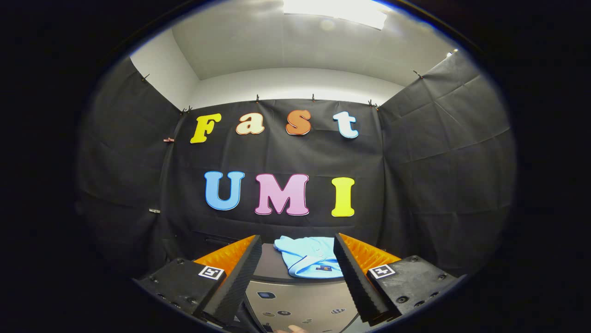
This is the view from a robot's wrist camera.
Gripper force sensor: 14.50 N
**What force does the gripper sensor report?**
14.50 N

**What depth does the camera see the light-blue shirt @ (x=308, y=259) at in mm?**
346

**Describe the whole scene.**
A wide fisheye view shows a space enclosed by black cloth, with large colourful letters on the back curtain and a bright light overhead. Two gripper fingers with orange inner surfaces and square black-and-white markers reach in from the bottom. Between them lies a piece of light-blue fabric on a surface.

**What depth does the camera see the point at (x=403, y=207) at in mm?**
754

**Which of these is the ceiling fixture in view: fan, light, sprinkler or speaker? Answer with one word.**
Light

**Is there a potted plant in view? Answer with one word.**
No

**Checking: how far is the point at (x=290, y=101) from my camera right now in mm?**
1187

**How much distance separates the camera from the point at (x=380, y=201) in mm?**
930

